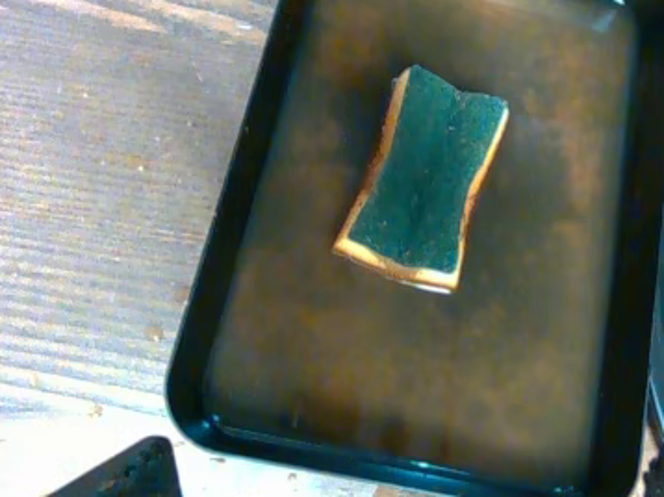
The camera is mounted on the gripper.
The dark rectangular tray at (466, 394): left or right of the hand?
right
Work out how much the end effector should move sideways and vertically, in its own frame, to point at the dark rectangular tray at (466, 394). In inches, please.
right 0.9 inches / down 4.1 inches
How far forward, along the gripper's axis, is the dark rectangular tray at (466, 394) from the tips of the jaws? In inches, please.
around 5.8 inches
